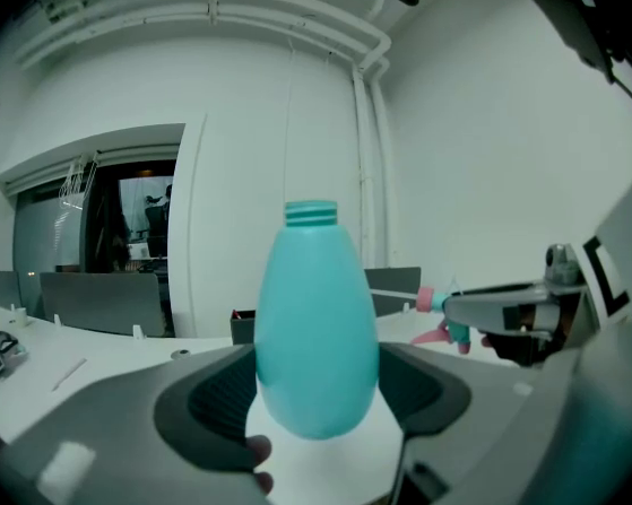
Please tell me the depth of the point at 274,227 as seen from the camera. Roughly 83.3 centimetres
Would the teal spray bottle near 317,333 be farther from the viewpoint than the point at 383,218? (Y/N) N
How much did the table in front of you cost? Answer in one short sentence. I can't tell the table's price from this photo.
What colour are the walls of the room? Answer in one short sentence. The walls are white.
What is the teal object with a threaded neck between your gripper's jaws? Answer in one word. Bottle
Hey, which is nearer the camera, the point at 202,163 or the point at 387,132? The point at 202,163
